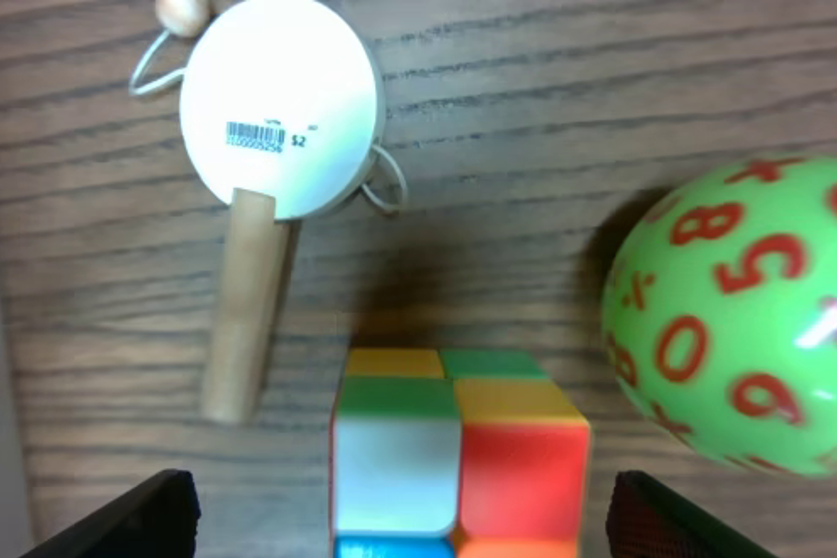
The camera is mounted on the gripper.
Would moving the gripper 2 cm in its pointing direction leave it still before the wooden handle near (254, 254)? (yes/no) Yes.
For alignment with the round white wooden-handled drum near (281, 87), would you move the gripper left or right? Left.
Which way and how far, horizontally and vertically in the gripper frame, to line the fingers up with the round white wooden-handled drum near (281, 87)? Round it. 3 cm to the left / 6 cm up.
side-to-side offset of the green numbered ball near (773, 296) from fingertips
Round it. 6 cm to the right.
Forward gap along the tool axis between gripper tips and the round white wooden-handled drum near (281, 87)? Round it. Approximately 6 cm.
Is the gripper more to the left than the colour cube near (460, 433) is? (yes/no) Yes.
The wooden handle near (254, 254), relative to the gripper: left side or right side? Left.
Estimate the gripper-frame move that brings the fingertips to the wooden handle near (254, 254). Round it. 3 cm to the left / 3 cm up / 5 cm forward.
